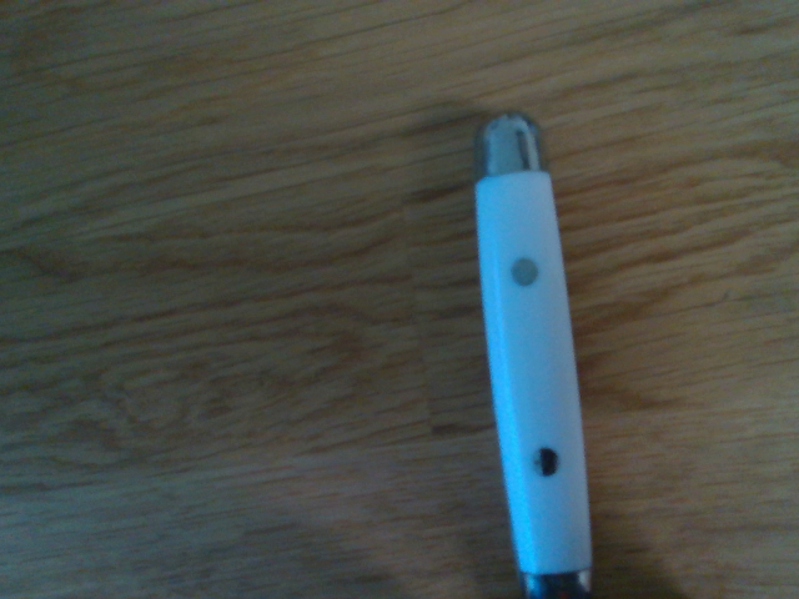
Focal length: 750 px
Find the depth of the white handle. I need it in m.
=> 0.136 m
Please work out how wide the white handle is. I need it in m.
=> 0.015 m
